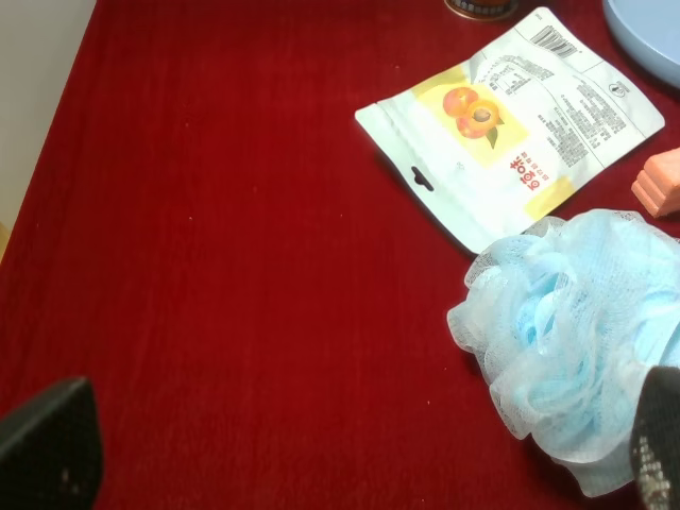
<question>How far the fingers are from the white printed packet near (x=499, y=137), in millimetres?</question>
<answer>362</answer>
